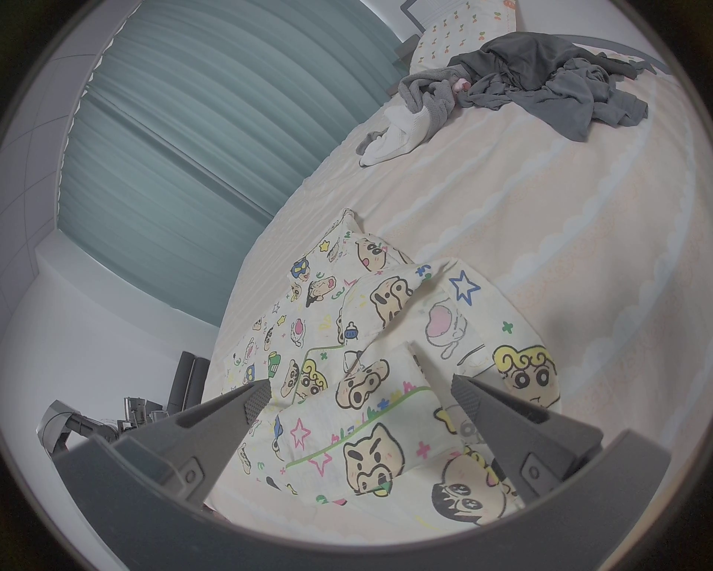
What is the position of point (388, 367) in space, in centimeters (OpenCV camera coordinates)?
(2.2, 5.6, 12.5)

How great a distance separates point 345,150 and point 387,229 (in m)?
0.72

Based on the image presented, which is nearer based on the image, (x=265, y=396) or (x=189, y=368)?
(x=265, y=396)

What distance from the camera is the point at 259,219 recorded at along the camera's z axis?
1425 mm

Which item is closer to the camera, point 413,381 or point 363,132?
point 413,381

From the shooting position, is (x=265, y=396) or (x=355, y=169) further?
(x=355, y=169)

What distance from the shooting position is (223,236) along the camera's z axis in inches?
56.78

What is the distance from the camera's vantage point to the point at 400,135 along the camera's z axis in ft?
0.98

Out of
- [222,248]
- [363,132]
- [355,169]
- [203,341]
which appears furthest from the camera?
[203,341]

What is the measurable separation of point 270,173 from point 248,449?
5.057ft

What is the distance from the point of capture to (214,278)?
1699 mm

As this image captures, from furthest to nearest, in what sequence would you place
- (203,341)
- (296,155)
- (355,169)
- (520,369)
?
(203,341), (296,155), (355,169), (520,369)

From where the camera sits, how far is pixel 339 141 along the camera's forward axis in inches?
46.65

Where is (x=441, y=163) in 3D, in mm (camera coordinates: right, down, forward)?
(122, -174, 232)

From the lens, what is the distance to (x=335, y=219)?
37.9 centimetres

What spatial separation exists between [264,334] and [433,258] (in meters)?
0.35

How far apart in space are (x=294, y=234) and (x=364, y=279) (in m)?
0.46

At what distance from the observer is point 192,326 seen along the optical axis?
1844mm

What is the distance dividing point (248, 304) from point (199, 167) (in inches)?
51.48

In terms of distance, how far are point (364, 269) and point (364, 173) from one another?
306 mm

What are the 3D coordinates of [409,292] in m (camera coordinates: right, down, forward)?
(0.042, 0.005, 0.147)

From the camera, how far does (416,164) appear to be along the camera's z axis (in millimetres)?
270

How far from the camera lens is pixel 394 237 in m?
0.23
